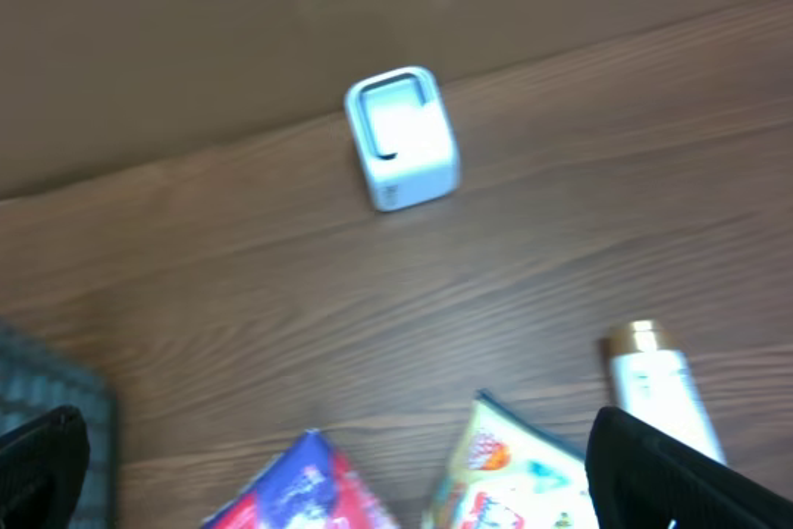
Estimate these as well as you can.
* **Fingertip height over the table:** 366 mm
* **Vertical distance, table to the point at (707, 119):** 0 mm
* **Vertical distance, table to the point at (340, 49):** 85 mm
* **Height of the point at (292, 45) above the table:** 106 mm
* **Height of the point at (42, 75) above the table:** 152 mm
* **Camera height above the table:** 465 mm
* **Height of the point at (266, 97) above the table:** 45 mm
